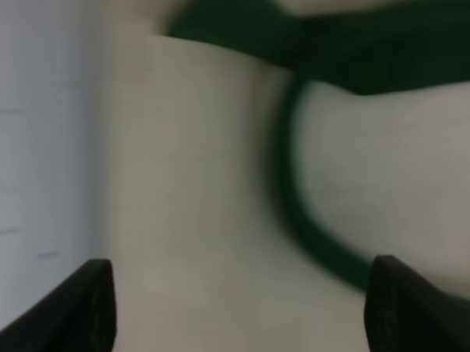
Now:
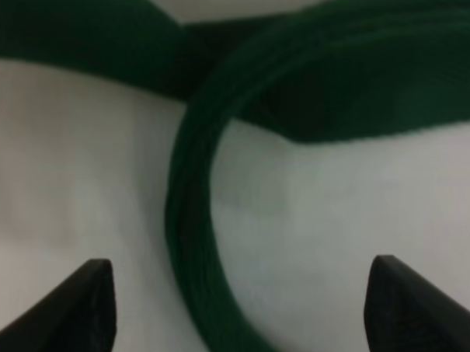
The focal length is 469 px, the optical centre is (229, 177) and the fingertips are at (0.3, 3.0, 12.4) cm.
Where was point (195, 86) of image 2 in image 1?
[294, 62]
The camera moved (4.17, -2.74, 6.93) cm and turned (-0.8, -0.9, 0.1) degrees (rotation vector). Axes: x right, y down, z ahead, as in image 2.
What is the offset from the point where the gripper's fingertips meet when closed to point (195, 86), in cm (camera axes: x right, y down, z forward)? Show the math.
Same point in image 1: (294, 62)
Lens distortion: small
Without the rotation = (294, 62) rotated by (0.8, 0.9, -0.1) degrees = (302, 55)
Parallax in x = 302 - 195 = 107 px
Pixels from centre = 302 - 229 = 73 px
Depth = (focal length * move right - pixels from centre * move ahead) / parallax = (469 * 4.17 - 73 * 6.93) / 107 = (1955.73 - 505.89) / 107 = 1449.84 / 107 = 13.5 cm
Right of the camera = (x - centre x) * depth / focal length = (195 - 229) * 13.5 / 469 = -1.0 cm
Down from the camera = (y - centre y) * depth / focal length = (86 - 177) * 13.5 / 469 = -2.6 cm
Offset = (right, down, depth) - fingertips = (-1.0, -2.6, 13.5) - (0.3, 3.0, 12.4) = (-1.3, -5.6, 1.1) cm
Between the fingers? no
